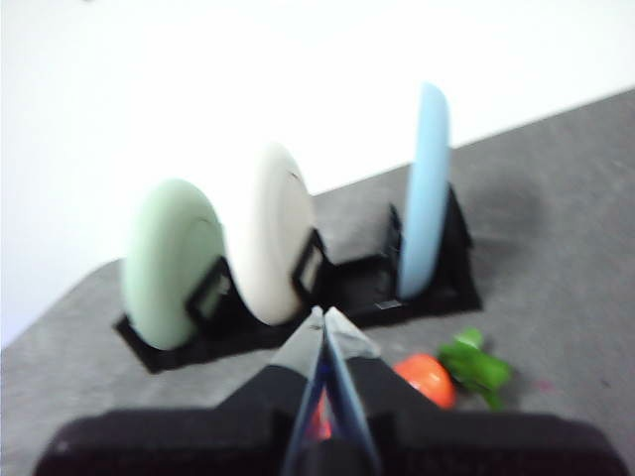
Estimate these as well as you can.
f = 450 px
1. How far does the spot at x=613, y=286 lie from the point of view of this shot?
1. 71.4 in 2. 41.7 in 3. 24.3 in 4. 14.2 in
4. 14.2 in
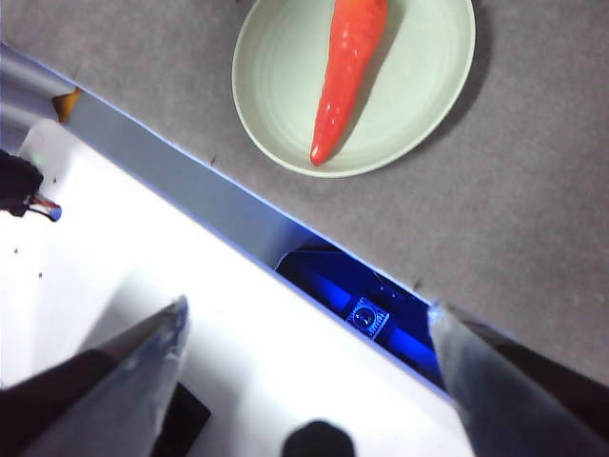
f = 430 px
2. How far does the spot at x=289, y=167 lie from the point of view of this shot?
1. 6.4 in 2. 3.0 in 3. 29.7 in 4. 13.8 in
4. 13.8 in
